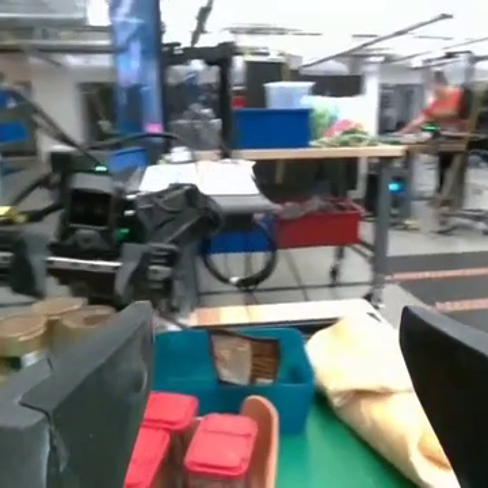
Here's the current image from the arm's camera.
Q: Suppose a coordinate system puts the dark packet at (244, 354) at a higher x than the tan lid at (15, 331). Toward which image side, left or right, does x increase?
A: right
Q: Is the x-value of the tan lid larger than that of the dark packet at (244, 354) in the image?
A: no
